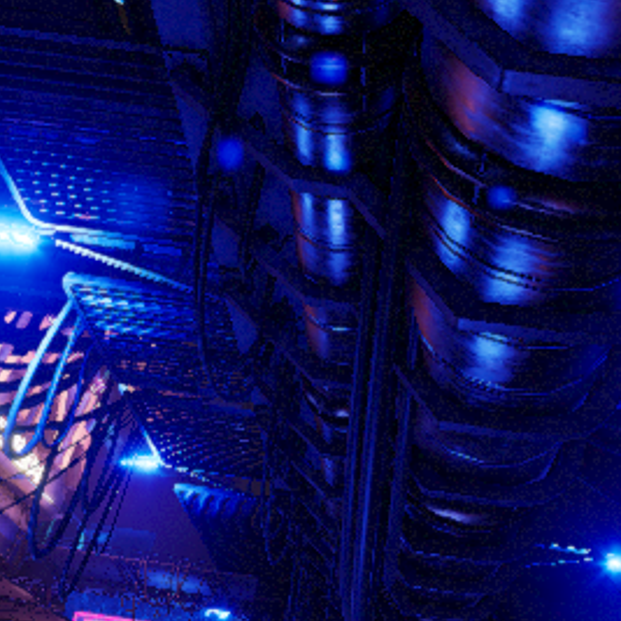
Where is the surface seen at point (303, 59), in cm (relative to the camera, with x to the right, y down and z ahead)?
(-5, -146, 418)

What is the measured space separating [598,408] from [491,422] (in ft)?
2.75

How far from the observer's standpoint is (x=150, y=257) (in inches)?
575

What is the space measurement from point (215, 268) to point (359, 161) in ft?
31.2

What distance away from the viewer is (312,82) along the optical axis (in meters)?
4.39

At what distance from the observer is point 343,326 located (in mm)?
7001

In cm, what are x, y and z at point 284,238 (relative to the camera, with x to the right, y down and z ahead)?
(-23, -76, 763)

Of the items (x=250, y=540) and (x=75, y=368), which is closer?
(x=75, y=368)

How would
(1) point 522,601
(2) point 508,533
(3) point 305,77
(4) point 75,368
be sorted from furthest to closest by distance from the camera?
(1) point 522,601 → (4) point 75,368 → (2) point 508,533 → (3) point 305,77

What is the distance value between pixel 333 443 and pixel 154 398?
13.9ft

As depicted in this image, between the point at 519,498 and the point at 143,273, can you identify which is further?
the point at 143,273

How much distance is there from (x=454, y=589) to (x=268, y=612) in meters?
13.8

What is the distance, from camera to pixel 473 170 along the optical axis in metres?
3.65

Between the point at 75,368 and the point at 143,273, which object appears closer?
the point at 143,273

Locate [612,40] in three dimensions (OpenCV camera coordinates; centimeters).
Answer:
(120, -106, 269)

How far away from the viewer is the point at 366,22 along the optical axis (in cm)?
402

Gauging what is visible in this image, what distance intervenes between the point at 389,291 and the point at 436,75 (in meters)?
1.58

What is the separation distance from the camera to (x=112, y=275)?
1401 cm

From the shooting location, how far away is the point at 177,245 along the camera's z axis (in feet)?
28.4

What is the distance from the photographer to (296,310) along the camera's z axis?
352 inches

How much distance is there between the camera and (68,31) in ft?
20.4

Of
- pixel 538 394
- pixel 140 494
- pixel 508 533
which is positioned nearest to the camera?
pixel 538 394

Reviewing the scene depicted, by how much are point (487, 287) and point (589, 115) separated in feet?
5.24
